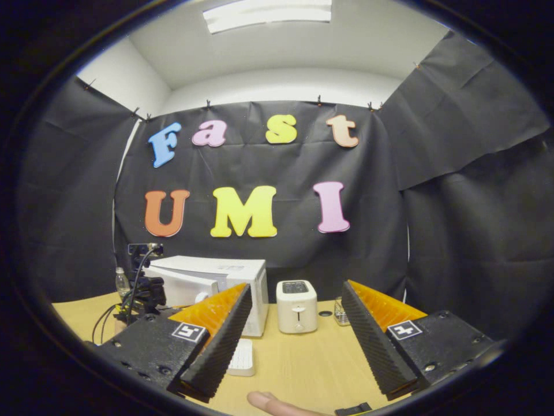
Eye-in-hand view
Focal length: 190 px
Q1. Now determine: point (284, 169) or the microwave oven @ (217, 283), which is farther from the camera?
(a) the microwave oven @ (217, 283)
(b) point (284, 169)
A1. b

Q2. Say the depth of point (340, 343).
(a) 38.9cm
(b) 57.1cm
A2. a

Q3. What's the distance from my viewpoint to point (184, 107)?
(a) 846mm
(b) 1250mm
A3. b

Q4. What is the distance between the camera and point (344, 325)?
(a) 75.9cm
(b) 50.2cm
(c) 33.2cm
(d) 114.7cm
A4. b

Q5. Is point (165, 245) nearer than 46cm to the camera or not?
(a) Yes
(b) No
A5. b

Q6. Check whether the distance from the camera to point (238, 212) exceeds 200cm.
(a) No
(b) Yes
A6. a

